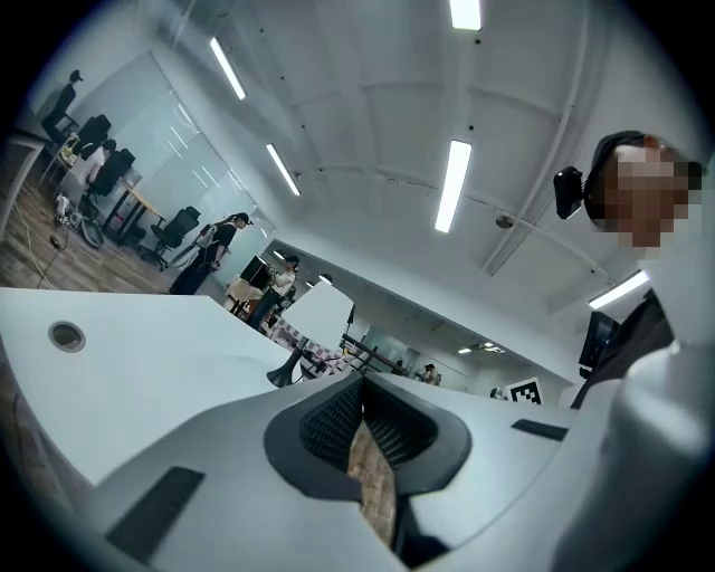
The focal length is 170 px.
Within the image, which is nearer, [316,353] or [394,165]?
[316,353]

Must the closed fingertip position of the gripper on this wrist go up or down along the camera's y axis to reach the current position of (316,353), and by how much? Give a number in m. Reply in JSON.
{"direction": "down", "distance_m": 0.740}

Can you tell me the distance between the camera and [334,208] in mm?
4312

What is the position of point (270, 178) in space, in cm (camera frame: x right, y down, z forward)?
(-218.5, -270.6, 345.8)

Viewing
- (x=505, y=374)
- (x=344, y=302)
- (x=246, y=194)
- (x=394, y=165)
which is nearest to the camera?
(x=344, y=302)

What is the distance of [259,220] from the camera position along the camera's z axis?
12.905 feet

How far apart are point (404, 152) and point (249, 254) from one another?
4418 millimetres

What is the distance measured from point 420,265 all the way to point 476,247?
3.831 ft

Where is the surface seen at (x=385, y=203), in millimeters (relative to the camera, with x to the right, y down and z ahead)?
(564, -1788, 3358)

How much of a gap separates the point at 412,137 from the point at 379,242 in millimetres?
2070

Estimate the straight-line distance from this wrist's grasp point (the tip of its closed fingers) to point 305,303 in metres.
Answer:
0.426

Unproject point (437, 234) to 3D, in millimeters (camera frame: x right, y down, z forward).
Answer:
(1614, -1112, 3232)

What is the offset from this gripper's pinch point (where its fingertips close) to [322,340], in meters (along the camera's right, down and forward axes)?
(-0.113, 0.096, 0.349)

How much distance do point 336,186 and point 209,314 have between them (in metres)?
3.943

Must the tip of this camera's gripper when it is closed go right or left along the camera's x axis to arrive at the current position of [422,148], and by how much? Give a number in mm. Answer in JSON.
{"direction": "right", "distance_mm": 925}

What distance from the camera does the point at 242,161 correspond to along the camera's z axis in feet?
8.977

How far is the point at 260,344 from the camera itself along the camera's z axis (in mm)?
692

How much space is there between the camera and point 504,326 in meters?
2.444

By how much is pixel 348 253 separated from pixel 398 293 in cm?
139.9

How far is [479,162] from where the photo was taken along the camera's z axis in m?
1.664

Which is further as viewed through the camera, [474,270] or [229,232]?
[474,270]

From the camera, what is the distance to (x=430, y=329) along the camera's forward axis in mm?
5478

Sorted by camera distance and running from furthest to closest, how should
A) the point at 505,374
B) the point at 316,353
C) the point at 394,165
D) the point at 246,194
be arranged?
the point at 505,374
the point at 246,194
the point at 394,165
the point at 316,353

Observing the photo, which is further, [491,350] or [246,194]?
[491,350]

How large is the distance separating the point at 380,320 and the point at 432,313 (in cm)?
309.2

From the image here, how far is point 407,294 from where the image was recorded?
299.0 centimetres

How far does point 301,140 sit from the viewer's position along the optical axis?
2.726 m
